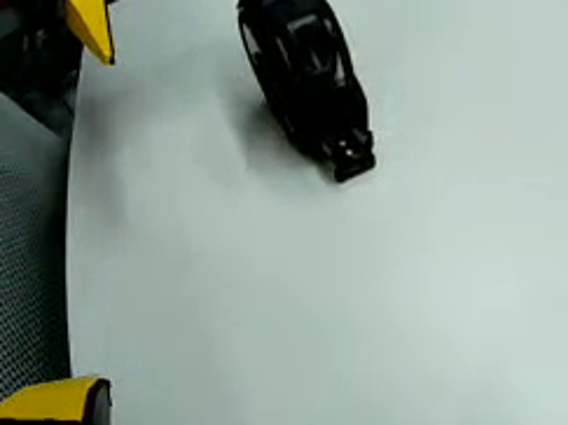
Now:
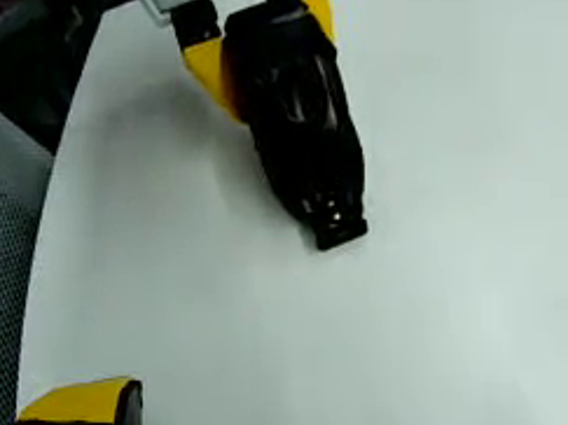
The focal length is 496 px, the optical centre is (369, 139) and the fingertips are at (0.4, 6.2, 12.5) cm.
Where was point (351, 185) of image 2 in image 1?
[358, 127]
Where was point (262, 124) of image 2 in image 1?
[279, 83]
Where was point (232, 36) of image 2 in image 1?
[247, 10]
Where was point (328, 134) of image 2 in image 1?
[338, 84]
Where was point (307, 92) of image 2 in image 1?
[317, 53]
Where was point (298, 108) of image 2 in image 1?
[315, 61]
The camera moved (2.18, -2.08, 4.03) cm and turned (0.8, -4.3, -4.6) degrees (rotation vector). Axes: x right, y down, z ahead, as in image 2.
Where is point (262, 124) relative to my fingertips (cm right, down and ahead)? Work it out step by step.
In image 1: (279, 83)
Lens distortion: small
Without the rotation = (279, 83) rotated by (-0.8, 4.3, 4.6) degrees = (322, 85)
Shift in x = 322 - 262 = 60 px
Pixels from centre = 322 - 369 = -47 px
Depth = (focal length * move right - pixels from centre * move ahead) / shift = (496 * 2.18 - (-47) * 4.03) / 60 = (1081.28 - (-189.41)) / 60 = 1270.69 / 60 = 21.2 cm
Right of the camera = (x - centre x) * depth / focal length = (262 - 369) * 21.2 / 496 = -4.6 cm
Down from the camera = (y - centre y) * depth / focal length = (124 - 139) * 21.2 / 496 = -0.6 cm
Offset = (right, down, depth) - fingertips = (-4.6, -0.6, 21.2) - (0.4, 6.2, 12.5) = (-5.0, -6.8, 8.7) cm
Between the fingers? no
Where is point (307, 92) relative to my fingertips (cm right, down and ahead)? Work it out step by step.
In image 1: (317, 53)
Lens distortion: small
Without the rotation = (317, 53) rotated by (-0.8, 4.3, 4.6) degrees = (361, 58)
Shift in x = 361 - 307 = 54 px
Pixels from centre = 361 - 369 = -8 px
Depth = (focal length * move right - pixels from centre * move ahead) / shift = (496 * 2.18 - (-8) * 4.03) / 54 = (1081.28 - (-32.24)) / 54 = 1113.52 / 54 = 20.6 cm
Right of the camera = (x - centre x) * depth / focal length = (307 - 369) * 20.6 / 496 = -2.6 cm
Down from the camera = (y - centre y) * depth / focal length = (92 - 139) * 20.6 / 496 = -2.0 cm
Offset = (right, down, depth) - fingertips = (-2.6, -2.0, 20.6) - (0.4, 6.2, 12.5) = (-3.0, -8.2, 8.1) cm
Between the fingers? no
